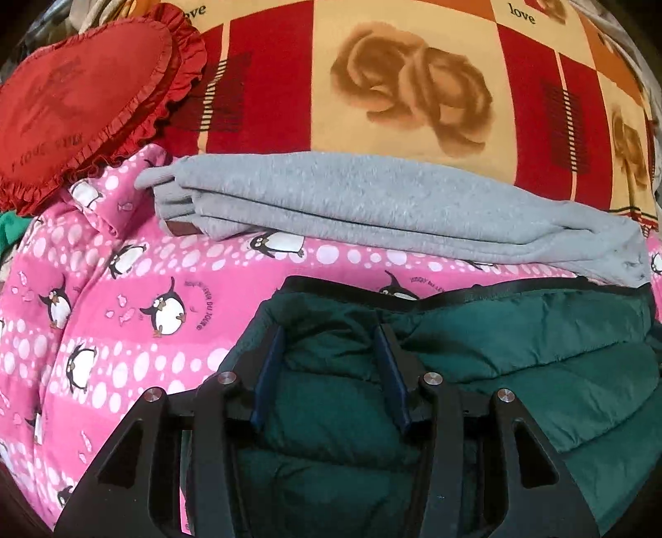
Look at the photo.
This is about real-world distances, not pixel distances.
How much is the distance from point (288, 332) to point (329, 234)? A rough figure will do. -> 0.11 meters
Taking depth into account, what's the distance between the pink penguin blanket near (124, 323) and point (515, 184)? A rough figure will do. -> 0.47 meters
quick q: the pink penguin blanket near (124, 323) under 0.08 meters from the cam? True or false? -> false
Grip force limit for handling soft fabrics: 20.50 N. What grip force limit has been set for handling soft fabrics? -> The grip force limit is 20.50 N.
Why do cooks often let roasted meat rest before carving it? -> Resting helps the meat hold on to its juices when it is cut.
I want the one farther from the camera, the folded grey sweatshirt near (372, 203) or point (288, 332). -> the folded grey sweatshirt near (372, 203)
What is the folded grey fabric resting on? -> It is lying on the pink fabric printed with penguins and white spots.
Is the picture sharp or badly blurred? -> Mostly sharp and clear
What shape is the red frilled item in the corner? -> A heart shape
